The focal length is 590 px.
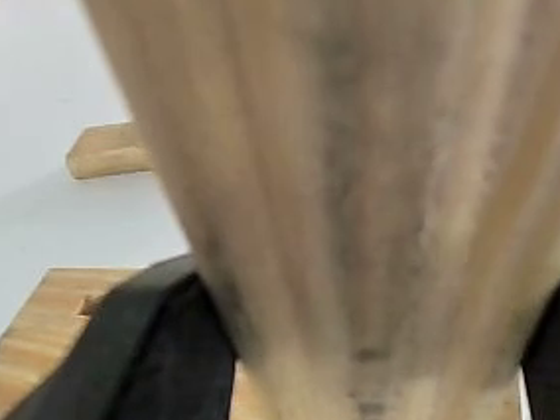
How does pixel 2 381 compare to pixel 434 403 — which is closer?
pixel 434 403

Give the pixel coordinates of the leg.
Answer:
(367, 119)

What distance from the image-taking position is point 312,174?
0.06m

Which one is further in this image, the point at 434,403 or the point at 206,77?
the point at 434,403

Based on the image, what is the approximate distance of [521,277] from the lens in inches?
2.59

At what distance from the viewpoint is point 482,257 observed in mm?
63

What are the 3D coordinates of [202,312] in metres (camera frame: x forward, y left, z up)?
(0.076, 0.010, -0.013)

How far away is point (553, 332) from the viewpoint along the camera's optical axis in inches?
2.73

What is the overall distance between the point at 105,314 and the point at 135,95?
0.03 meters

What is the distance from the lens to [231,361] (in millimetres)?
85

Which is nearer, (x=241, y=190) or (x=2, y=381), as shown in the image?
(x=241, y=190)

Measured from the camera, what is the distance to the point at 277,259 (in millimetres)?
67

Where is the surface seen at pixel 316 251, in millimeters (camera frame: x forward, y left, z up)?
(65, -4, -5)

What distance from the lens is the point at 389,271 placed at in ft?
0.21

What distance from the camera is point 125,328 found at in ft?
0.22
